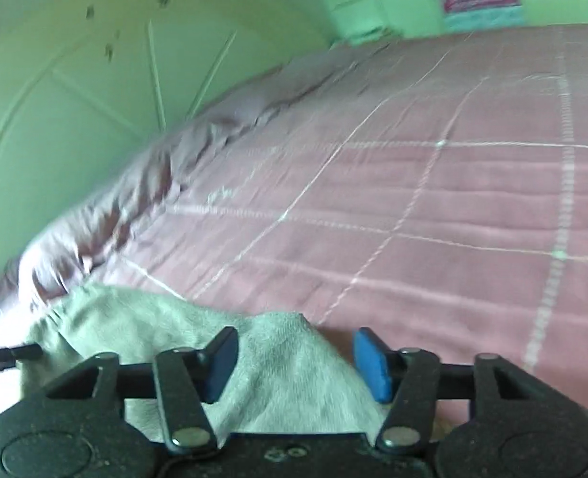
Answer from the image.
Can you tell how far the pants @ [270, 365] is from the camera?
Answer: The camera is 23.6 cm from the pants @ [270, 365].
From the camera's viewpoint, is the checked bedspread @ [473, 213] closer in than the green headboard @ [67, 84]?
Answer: Yes
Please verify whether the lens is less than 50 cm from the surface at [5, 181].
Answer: No
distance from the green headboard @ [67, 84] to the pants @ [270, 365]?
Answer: Best guess: 103.9 cm.
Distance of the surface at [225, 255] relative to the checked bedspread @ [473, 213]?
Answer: approx 28.0 cm
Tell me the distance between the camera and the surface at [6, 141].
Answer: It's roughly 72.7 cm from the lens.
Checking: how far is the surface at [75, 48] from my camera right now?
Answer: It's roughly 82.7 cm from the lens.
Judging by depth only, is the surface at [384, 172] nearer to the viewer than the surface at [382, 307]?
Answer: No
